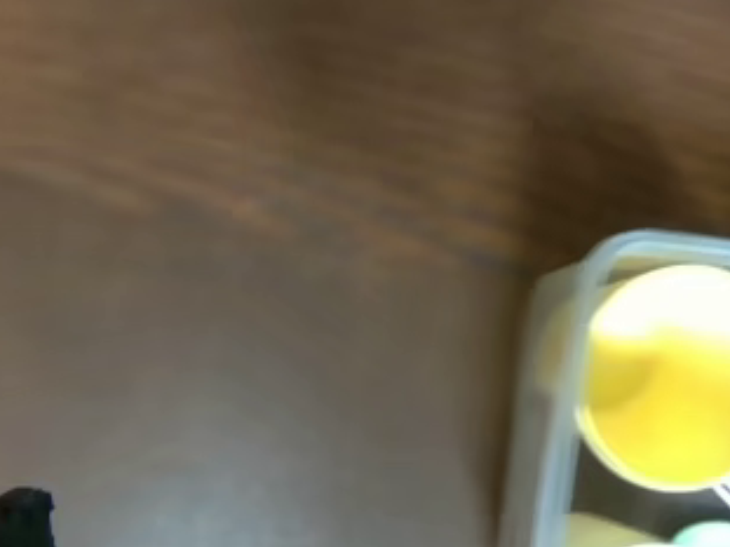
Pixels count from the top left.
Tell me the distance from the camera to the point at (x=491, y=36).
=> 34.3 centimeters.
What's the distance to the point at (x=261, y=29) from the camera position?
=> 33.6 centimeters.
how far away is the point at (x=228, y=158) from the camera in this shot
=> 33.3 centimeters.
